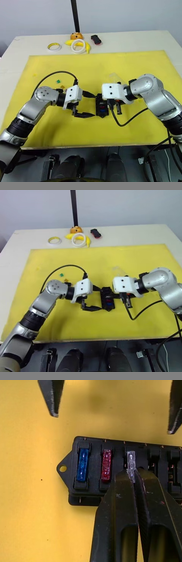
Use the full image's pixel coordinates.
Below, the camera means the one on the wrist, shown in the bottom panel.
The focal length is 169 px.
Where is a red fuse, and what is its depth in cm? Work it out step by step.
Position in the image: (106, 465)
Opposite edges: (105, 482), (107, 450)
Span in the image = √((107 - 105)² + (482 - 450)²) = 32 px
True span ≈ 2.2 cm
Depth = focal length · true span / span in the image = 169 · 2.2 / 32 = 11.6 cm
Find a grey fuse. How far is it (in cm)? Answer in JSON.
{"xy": [130, 460], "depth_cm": 10.8}
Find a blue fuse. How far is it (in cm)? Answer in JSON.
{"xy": [81, 465], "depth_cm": 11.2}
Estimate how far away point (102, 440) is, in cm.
12.5
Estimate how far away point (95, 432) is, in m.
0.14
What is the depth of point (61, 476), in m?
0.12
